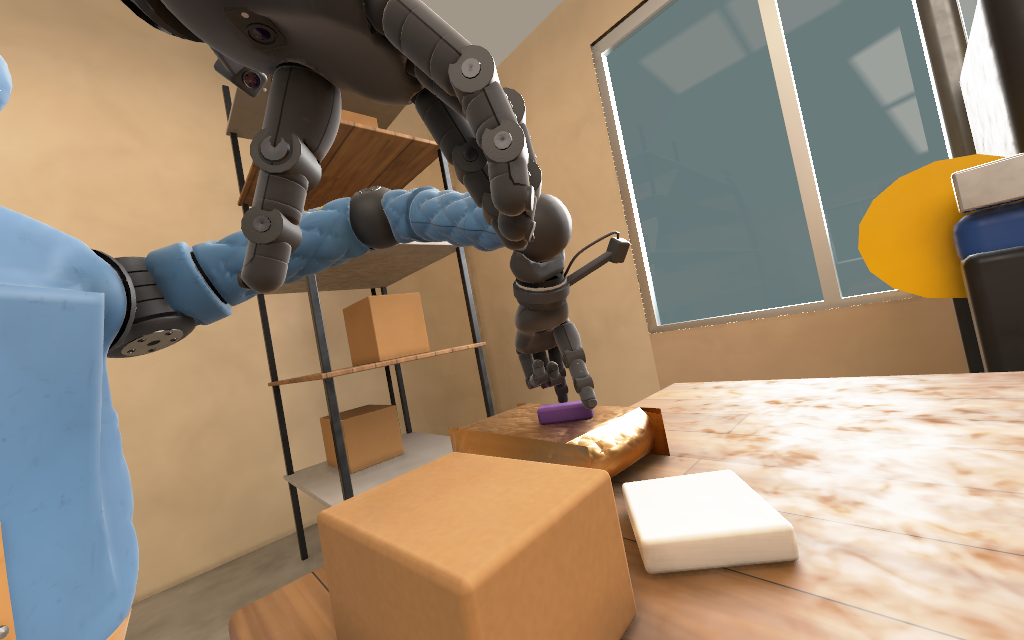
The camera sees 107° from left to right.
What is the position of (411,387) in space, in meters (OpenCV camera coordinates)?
(-0.802, 0.539, 3.058)

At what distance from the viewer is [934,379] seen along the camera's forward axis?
22.17 inches

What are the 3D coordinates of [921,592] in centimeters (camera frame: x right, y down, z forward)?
(22.6, 15.0, 21.2)

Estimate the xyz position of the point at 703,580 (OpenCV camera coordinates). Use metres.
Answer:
(0.126, 0.171, 0.252)

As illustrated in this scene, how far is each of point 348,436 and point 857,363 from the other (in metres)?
2.355

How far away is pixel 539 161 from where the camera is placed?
288.7 centimetres

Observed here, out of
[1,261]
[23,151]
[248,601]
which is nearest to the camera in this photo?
[1,261]

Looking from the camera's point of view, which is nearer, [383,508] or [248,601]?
[383,508]

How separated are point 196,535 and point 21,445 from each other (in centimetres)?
247.0

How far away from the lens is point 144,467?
199.8cm

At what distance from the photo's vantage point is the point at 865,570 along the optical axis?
234 mm

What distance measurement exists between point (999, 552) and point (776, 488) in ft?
0.427

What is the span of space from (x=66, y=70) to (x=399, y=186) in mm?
1803

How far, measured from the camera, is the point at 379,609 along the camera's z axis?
20.2 centimetres

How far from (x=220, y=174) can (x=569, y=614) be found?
310.0 centimetres

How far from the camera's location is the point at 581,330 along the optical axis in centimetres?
278.3

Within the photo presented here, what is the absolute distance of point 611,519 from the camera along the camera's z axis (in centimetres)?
22.7

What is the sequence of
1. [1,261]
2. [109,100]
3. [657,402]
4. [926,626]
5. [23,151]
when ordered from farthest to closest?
[109,100]
[23,151]
[657,402]
[1,261]
[926,626]

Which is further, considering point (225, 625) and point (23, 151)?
point (23, 151)

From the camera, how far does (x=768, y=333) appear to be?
1.939m

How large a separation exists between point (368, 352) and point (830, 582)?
1.770 metres

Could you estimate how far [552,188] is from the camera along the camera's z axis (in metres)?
2.827

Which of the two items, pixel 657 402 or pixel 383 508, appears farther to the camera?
pixel 657 402
